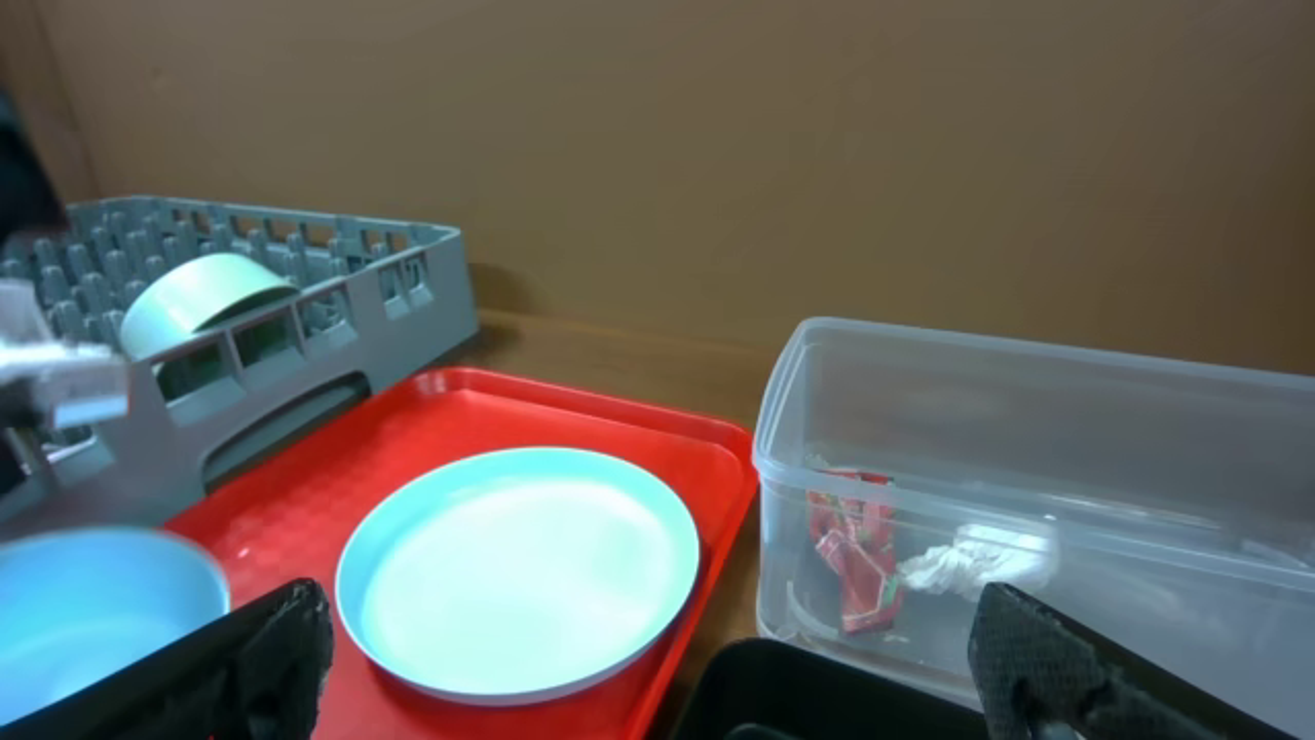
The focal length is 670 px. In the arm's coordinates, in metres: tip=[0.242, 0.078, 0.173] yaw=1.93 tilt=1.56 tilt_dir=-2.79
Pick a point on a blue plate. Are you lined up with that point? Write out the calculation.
Blue plate: at (111, 588)
Going straight down, the gripper lands: below the image
Offset right in the image ≈ -0.247 m
Offset up in the image ≈ 0.160 m
Image right, in the arm's axes = (cos(yaw), sin(yaw)) = (cos(1.93), sin(1.93)) = (-0.352, 0.936)
Image up, in the arm's axes = (-sin(yaw), cos(yaw)) = (-0.936, -0.352)
Move = offset right × image right + offset up × image up = -0.247 × (-0.352, 0.936) + 0.160 × (-0.936, -0.352) = (-0.063, -0.288) m
Goal = tip + move = (0.242, 0.078) + (-0.063, -0.288) = (0.179, -0.210) m
Length of the move = √((-0.063)² + (-0.288)²) = 0.295 m
Lined up (within 0.02 m)? 0.295 ≥ 0.02, so no
